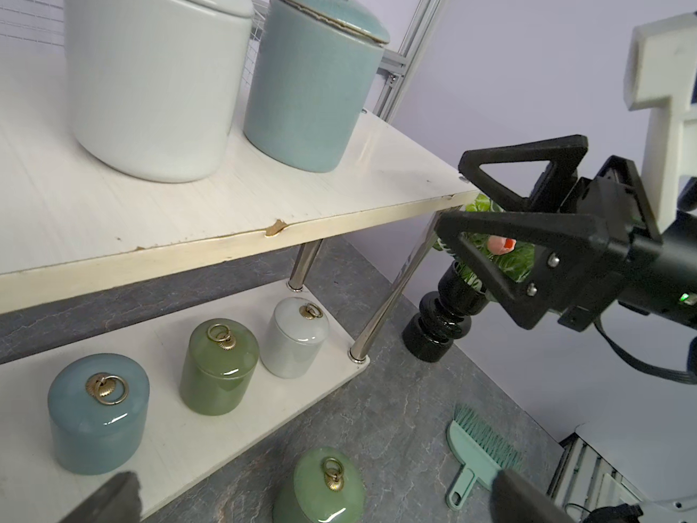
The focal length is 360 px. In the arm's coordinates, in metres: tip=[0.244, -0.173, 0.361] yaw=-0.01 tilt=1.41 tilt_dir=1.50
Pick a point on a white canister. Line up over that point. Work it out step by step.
White canister: at (155, 29)
Where the gripper would land: below the picture
Gap right in the picture ≈ -0.084 m
Gap up in the picture ≈ 0.113 m
Picture right, in the arm's axes = (cos(yaw), sin(yaw)) = (cos(-0.01), sin(-0.01)) = (1.000, -0.010)
Picture up, in the arm's axes = (-sin(yaw), cos(yaw)) = (0.010, 1.000)
Move = gap right × picture right + gap up × picture up = -0.084 × (1.000, -0.010) + 0.113 × (0.010, 1.000) = (-0.083, 0.114) m
Target = tip + move = (0.244, -0.173) + (-0.083, 0.114) = (0.161, -0.059) m
Distance to move = √((-0.083)² + 0.114²) = 0.141 m
Already lined up (within 0.02 m)? 0.141 ≥ 0.02, so no
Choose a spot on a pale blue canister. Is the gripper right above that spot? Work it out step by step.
Pale blue canister: at (98, 393)
Where the gripper would land: below the picture
Gap right in the picture ≈ -0.112 m
Gap up in the picture ≈ 0.140 m
Picture right, in the arm's axes = (cos(yaw), sin(yaw)) = (cos(-0.01), sin(-0.01)) = (1.000, -0.010)
Picture up, in the arm's axes = (-sin(yaw), cos(yaw)) = (0.010, 1.000)
Move = gap right × picture right + gap up × picture up = -0.112 × (1.000, -0.010) + 0.140 × (0.010, 1.000) = (-0.111, 0.141) m
Target = tip + move = (0.244, -0.173) + (-0.111, 0.141) = (0.133, -0.032) m
Distance to move = √((-0.111)² + 0.141²) = 0.179 m
Lined up (within 0.02 m)? 0.179 ≥ 0.02, so no
